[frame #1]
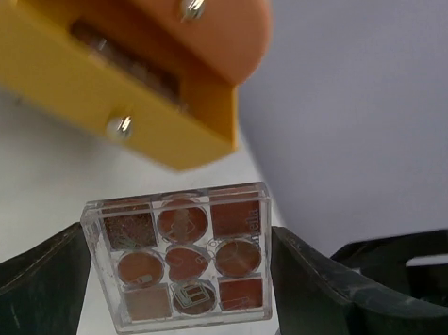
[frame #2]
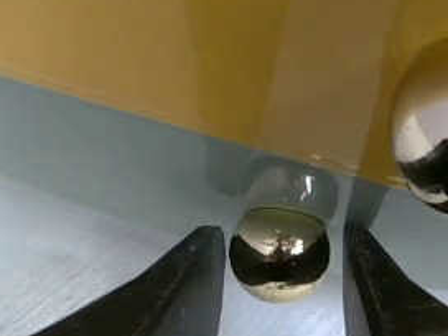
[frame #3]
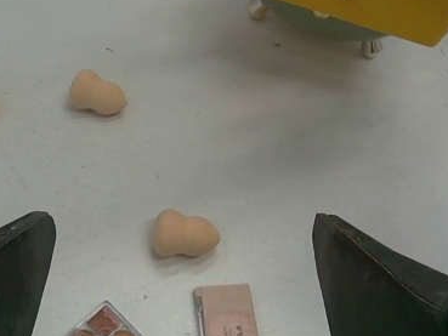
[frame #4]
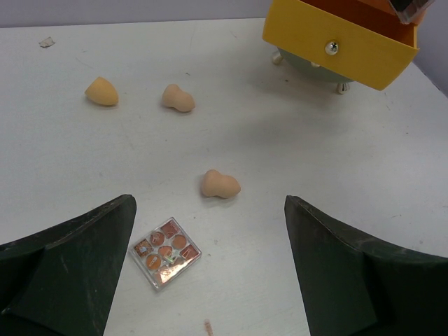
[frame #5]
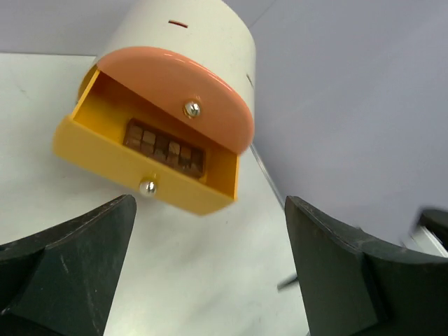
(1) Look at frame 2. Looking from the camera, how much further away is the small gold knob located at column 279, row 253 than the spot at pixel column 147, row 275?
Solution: around 1.0 in
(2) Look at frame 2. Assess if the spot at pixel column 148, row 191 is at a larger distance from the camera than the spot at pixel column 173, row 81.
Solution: yes
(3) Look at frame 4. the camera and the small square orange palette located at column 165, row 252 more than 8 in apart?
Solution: yes
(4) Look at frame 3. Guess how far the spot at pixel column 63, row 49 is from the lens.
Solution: around 20.6 in
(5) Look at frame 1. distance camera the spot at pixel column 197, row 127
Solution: around 12.4 in
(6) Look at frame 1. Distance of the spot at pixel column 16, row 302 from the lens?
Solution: around 3.1 in
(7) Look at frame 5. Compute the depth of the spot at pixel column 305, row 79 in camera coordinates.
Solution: around 26.3 in
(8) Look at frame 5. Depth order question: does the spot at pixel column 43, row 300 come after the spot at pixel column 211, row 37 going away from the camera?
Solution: no
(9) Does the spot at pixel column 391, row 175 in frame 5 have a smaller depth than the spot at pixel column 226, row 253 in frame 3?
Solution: no
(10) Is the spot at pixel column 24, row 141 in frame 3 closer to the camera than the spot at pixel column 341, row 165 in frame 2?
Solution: no
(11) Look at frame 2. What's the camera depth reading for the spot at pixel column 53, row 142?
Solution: around 5.3 in
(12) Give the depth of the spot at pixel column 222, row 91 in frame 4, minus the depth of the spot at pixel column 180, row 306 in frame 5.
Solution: 3.0 in
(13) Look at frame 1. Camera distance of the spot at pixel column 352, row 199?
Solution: around 28.9 in
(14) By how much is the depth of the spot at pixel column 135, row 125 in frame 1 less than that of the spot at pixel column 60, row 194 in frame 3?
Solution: 4.4 in
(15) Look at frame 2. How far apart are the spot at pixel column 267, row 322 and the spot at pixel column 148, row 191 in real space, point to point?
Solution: around 2.8 in
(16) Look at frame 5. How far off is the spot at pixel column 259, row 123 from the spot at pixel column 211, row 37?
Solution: around 17.4 in
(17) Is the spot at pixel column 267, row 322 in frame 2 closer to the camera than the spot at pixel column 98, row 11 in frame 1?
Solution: yes
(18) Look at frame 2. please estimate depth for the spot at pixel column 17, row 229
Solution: around 7.6 in
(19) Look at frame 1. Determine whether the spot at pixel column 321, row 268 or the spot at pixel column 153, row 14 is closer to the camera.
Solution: the spot at pixel column 321, row 268
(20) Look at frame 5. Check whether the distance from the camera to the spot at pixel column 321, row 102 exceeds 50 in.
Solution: no
